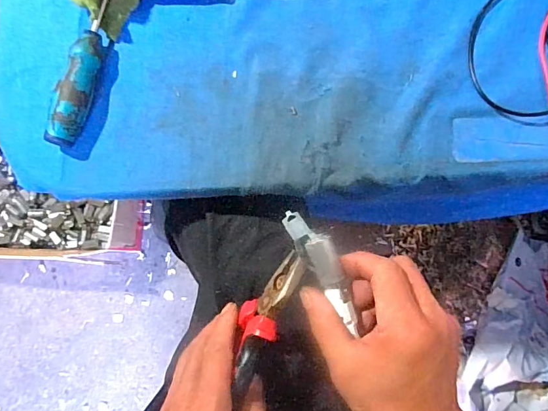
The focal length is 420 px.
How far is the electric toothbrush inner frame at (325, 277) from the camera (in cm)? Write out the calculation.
Edges: (285, 212), (359, 335)
Physical span ≈ 10.6 cm
Apparent span = √((359 − 285)² + (335 − 212)²) = 144 px
Distance from the camera = focal length × physical span / apparent span = 420 × 10.6 / 144 = 30.9 cm
